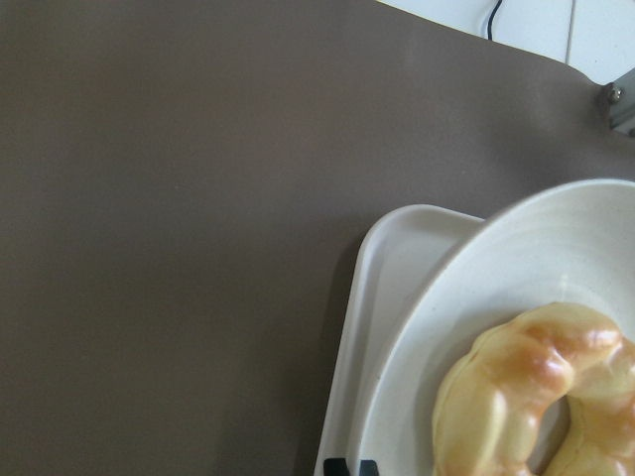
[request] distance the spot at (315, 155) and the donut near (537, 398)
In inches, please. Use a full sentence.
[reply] The 3D distance between the spot at (315, 155) and the donut near (537, 398) comes to 5.6 in.
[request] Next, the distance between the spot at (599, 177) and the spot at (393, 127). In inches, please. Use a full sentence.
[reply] The Euclidean distance from the spot at (599, 177) to the spot at (393, 127) measures 4.8 in.
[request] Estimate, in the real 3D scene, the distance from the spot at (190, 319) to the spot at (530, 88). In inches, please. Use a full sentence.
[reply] The segment joining the spot at (190, 319) and the spot at (530, 88) has a length of 8.8 in.
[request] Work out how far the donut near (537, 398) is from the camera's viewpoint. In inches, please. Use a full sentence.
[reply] Measured from the camera, the donut near (537, 398) is 6.2 in away.
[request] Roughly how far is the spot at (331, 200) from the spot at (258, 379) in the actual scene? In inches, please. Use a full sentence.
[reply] In the real scene, the spot at (331, 200) and the spot at (258, 379) are separated by 3.5 in, point to point.
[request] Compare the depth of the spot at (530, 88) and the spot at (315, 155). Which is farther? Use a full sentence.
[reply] Seen from the camera, of the spot at (530, 88) and the spot at (315, 155) the further one is the spot at (530, 88).
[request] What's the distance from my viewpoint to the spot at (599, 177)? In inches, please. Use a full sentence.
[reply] The picture puts the spot at (599, 177) at a depth of 10.2 in.
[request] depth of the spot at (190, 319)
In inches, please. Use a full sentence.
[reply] Along the camera's viewing axis, the spot at (190, 319) is 7.9 in out.
